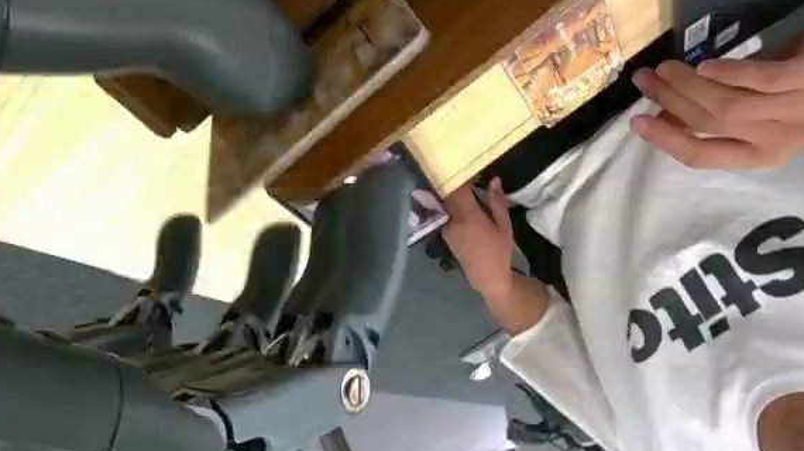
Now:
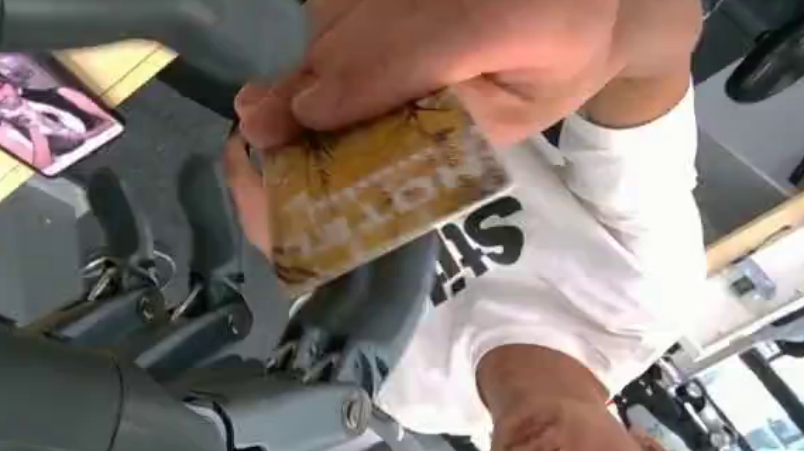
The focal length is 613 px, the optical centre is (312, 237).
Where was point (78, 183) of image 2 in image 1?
hidden
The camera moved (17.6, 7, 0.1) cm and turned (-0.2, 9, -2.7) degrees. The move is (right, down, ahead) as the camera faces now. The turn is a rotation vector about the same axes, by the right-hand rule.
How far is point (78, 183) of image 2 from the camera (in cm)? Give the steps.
Match in image 1: hidden, so can't triangulate
Depth by eye ≈ 152.3 cm
